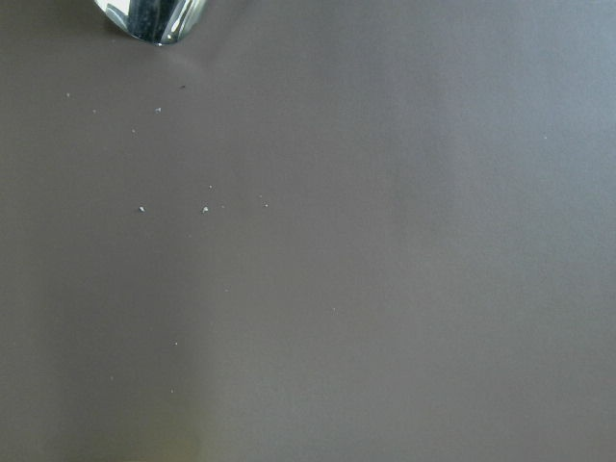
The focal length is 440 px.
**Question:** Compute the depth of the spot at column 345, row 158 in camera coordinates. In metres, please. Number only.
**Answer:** 0.282

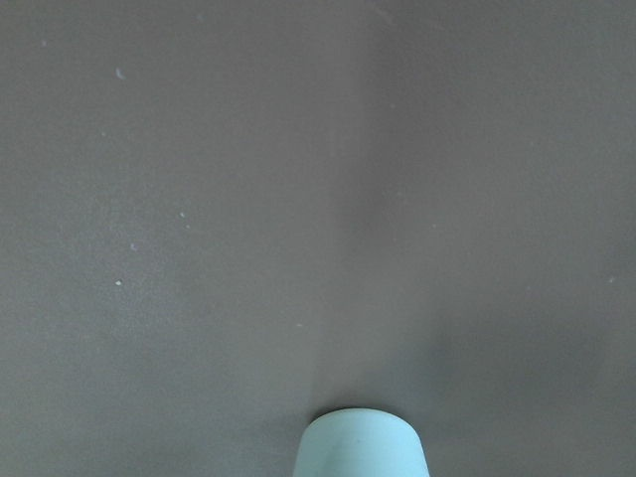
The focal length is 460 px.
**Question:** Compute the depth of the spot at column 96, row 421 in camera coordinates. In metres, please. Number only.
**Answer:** 0.237

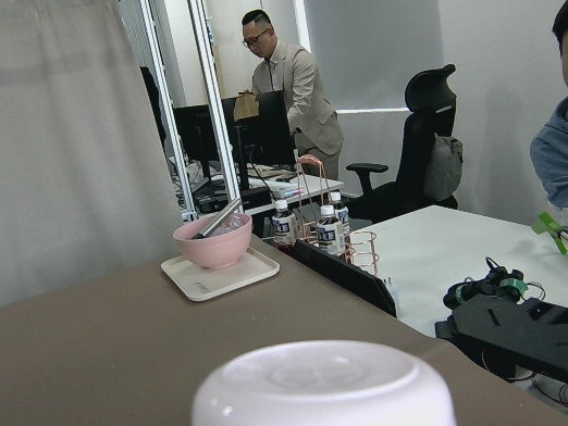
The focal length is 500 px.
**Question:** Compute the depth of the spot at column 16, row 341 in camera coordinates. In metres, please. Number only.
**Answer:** 1.033

